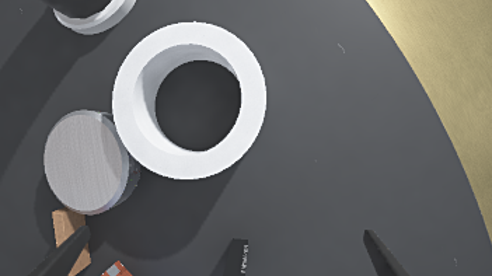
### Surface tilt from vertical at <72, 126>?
89 degrees

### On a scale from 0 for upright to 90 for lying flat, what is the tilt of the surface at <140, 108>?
0 degrees

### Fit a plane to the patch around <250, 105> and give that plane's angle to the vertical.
90 degrees

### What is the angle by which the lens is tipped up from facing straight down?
3 degrees

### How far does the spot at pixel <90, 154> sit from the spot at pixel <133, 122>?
51mm

